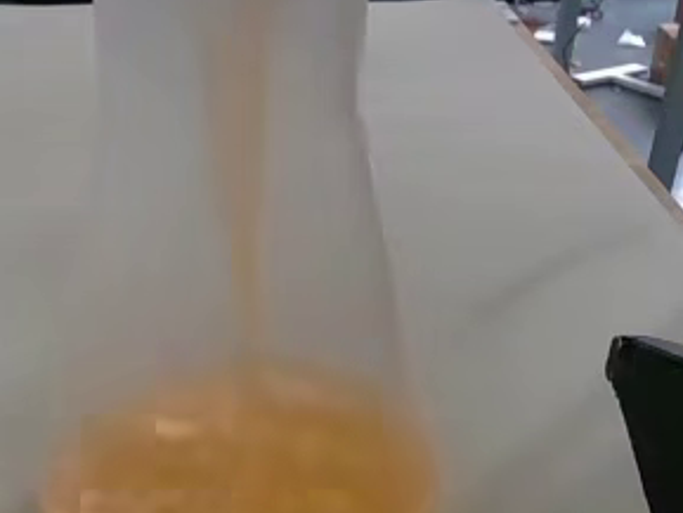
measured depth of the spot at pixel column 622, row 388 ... 10.8 cm
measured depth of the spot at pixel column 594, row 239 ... 36.5 cm
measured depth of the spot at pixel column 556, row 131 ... 46.1 cm
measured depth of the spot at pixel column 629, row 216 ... 38.2 cm
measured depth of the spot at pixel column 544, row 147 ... 44.3 cm
